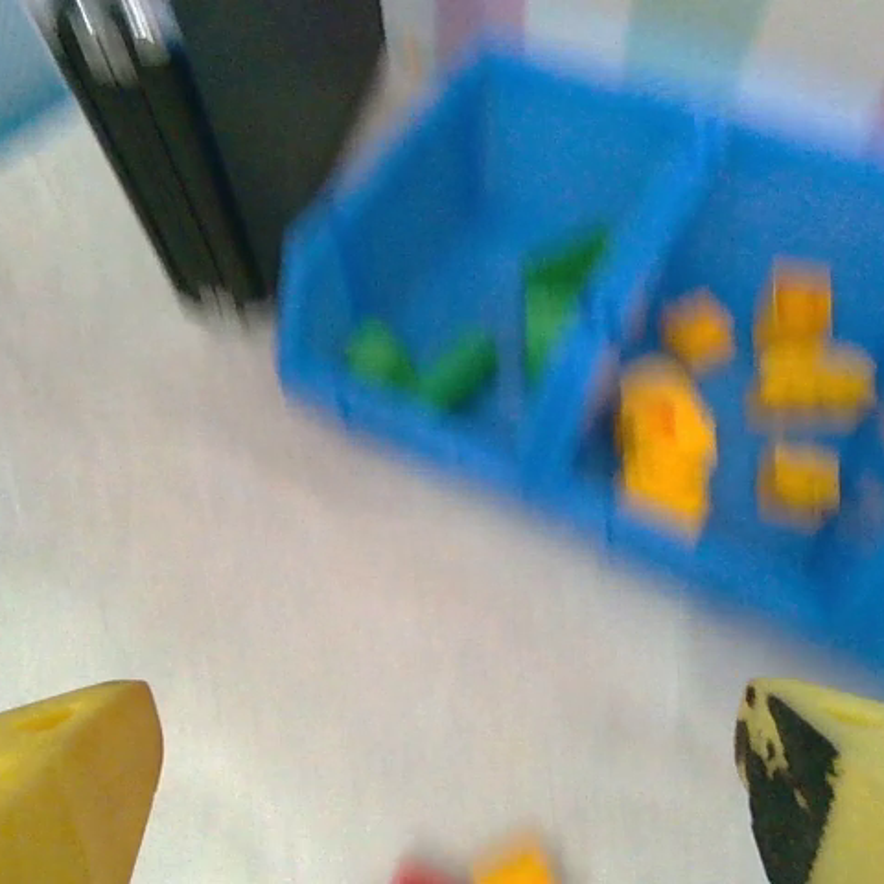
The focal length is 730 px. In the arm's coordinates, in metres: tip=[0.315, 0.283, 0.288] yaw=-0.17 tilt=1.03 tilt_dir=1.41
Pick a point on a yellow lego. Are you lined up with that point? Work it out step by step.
Yellow lego: at (695, 323)
Going straight down, the gripper lands at: (452, 854)
Gap right in the picture ≈ 0.151 m
Gap up in the picture ≈ 0.275 m
Picture right, in the arm's axes = (cos(yaw), sin(yaw)) = (cos(-0.17), sin(-0.17)) = (0.986, -0.169)
Picture up, in the arm's axes = (-sin(yaw), cos(yaw)) = (0.169, 0.986)
Move = gap right × picture right + gap up × picture up = 0.151 × (0.986, -0.169) + 0.275 × (0.169, 0.986) = (0.195, 0.246) m
Goal = tip + move = (0.315, 0.283) + (0.195, 0.246) = (0.510, 0.529) m
Distance to move = √(0.195² + 0.246²) = 0.314 m
Lined up (within 0.02 m)? 0.314 ≥ 0.02, so no
